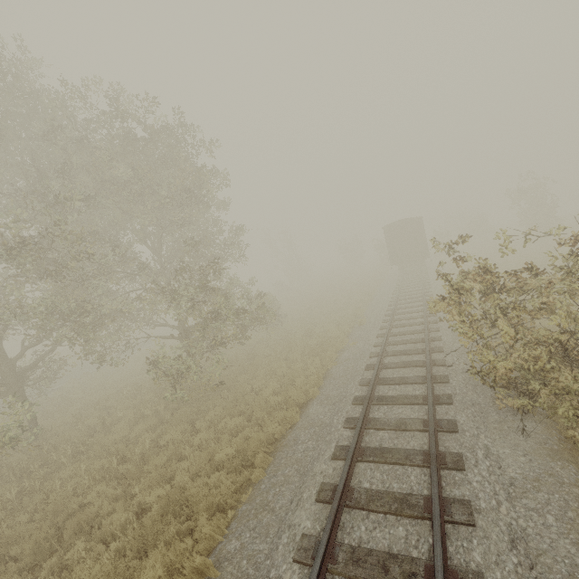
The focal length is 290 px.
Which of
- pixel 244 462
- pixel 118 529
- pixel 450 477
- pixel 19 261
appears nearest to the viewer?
pixel 450 477

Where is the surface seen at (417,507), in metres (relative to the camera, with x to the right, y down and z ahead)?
(2.04, 3.47, 4.61)

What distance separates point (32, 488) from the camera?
8.34 m

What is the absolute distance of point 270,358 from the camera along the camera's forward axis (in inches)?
566

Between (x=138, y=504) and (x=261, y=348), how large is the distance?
32.6 ft

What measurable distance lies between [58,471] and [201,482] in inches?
241

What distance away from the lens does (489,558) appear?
3.74m

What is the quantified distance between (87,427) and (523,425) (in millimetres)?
14785

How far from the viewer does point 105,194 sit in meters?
11.5

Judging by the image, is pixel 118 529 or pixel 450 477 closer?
pixel 450 477

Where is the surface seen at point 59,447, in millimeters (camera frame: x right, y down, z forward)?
(-8363, 5734, 10516)

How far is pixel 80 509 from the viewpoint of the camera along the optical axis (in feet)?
24.3

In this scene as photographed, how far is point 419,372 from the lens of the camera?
8836 millimetres

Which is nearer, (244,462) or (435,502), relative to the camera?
(435,502)

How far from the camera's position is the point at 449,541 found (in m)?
4.06

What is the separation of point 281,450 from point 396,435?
2.81 m

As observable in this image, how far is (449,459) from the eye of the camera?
536 centimetres

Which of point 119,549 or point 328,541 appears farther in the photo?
point 119,549

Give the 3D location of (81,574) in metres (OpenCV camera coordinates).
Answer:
(-3.55, 4.88, 4.95)

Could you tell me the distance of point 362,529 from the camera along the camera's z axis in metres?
4.54

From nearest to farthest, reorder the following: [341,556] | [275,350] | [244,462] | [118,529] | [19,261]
[341,556] < [118,529] < [244,462] < [19,261] < [275,350]
